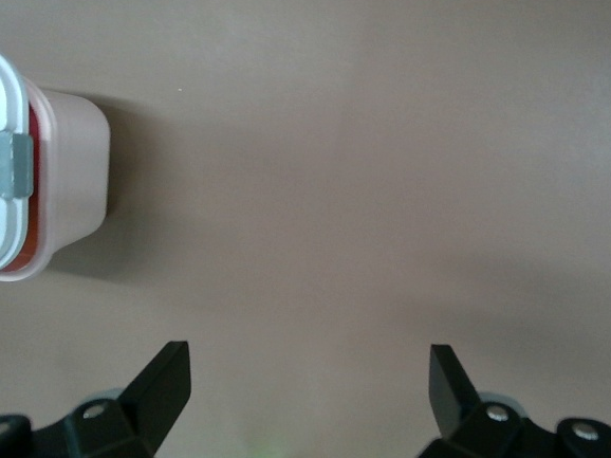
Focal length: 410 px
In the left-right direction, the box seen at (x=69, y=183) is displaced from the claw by 29.3 cm left.
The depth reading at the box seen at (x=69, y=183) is 45.8 cm.
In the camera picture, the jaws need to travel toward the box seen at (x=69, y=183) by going up.
